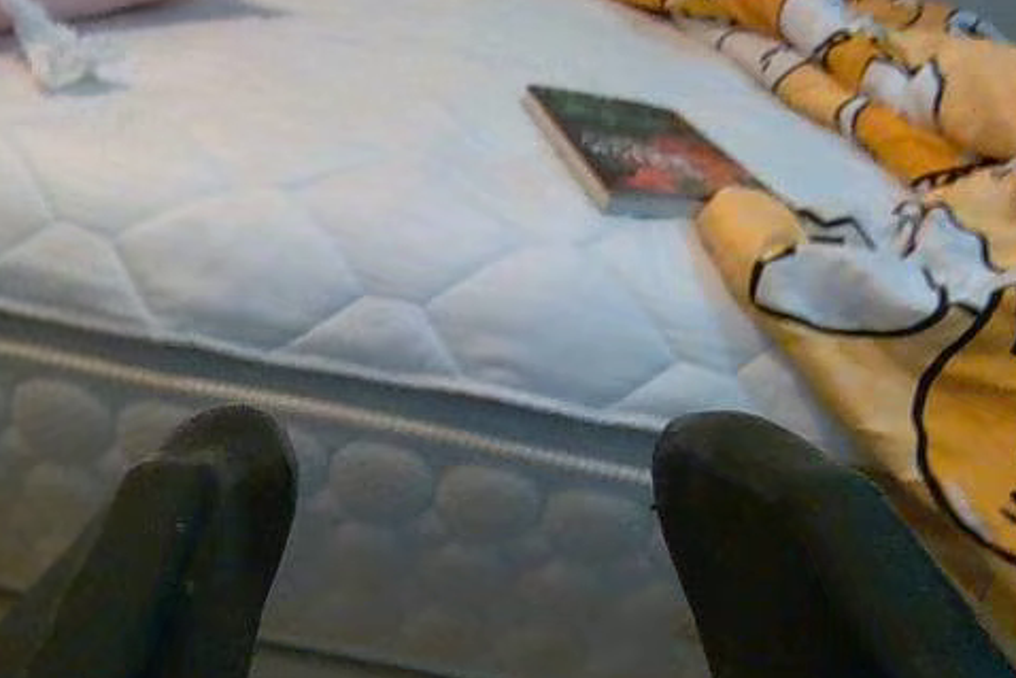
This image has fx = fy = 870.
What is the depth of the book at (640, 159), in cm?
62.7
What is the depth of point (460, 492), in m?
0.54
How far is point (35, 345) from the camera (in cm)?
51.2
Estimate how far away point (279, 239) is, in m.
0.52
